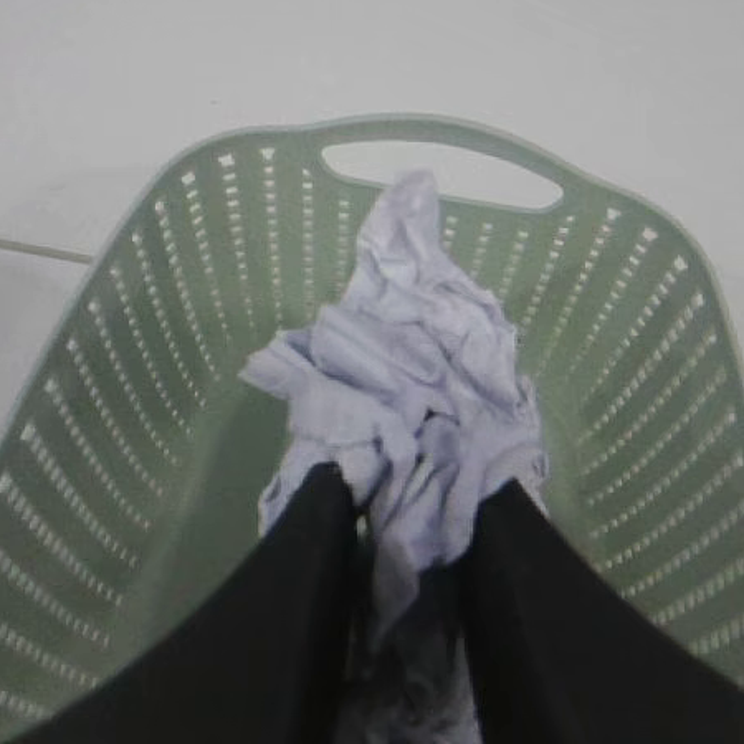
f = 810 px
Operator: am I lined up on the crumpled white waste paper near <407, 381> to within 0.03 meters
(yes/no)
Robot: yes
